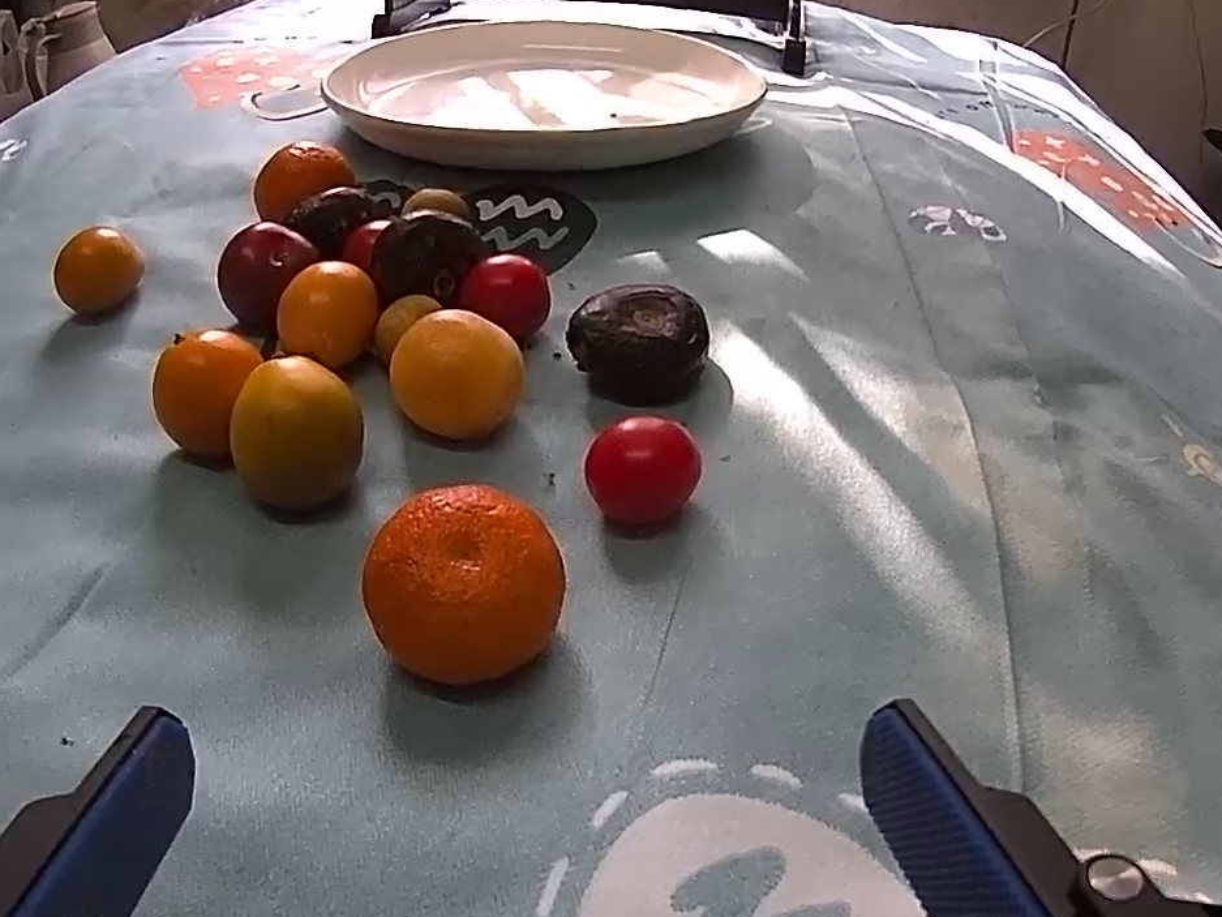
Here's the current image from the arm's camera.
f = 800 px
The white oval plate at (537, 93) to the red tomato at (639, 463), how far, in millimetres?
Between the white oval plate at (537, 93) and the red tomato at (639, 463), the distance is 349 mm.

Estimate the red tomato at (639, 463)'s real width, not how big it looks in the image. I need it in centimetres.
A gripper closing on the red tomato at (639, 463) needs an opening of about 3.0 cm.

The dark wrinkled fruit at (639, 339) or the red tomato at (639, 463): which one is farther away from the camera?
Of the two, the dark wrinkled fruit at (639, 339) and the red tomato at (639, 463), the farther is the dark wrinkled fruit.

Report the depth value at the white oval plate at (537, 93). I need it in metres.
The depth of the white oval plate at (537, 93) is 0.458 m.

